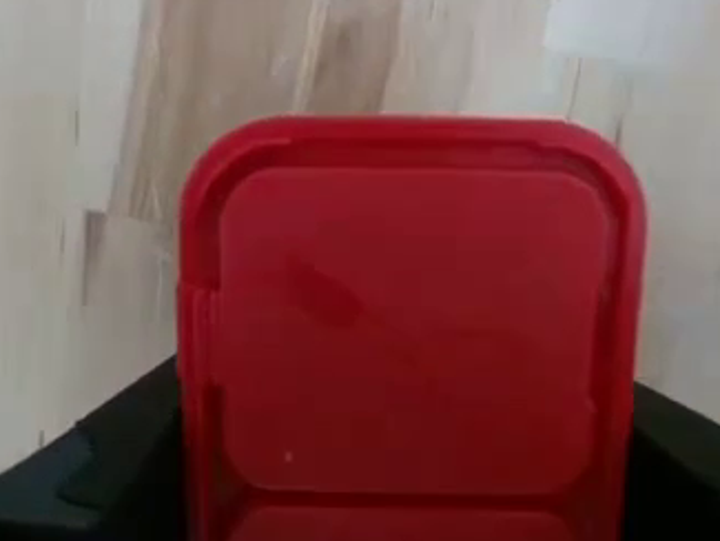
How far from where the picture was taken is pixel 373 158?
0.232ft

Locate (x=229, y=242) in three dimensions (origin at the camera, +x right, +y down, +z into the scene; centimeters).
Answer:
(-1.3, -0.3, 7.1)

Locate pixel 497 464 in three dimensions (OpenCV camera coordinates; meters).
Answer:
(0.014, 0.020, 0.075)

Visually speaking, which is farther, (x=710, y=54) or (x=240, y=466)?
(x=710, y=54)

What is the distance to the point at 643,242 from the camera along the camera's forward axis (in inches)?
2.91

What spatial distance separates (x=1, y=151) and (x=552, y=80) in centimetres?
11.7

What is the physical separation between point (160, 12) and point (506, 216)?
0.104m

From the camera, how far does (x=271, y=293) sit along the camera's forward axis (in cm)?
7.1

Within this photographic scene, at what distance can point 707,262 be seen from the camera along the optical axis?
0.157 m

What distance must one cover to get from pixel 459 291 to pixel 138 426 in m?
0.036

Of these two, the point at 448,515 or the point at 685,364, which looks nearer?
the point at 448,515

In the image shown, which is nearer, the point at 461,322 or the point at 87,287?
the point at 461,322

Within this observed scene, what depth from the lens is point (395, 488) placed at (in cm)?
7.5

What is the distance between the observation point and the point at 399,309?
72 mm

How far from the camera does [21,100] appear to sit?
146mm

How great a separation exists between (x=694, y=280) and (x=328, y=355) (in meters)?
0.113

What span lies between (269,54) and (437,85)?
35 mm

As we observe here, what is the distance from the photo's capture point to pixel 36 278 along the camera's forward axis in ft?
0.502

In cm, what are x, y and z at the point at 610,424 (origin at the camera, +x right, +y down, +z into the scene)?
(2.5, 1.6, 7.5)

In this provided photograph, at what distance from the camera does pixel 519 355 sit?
73 mm

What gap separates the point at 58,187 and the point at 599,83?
116mm
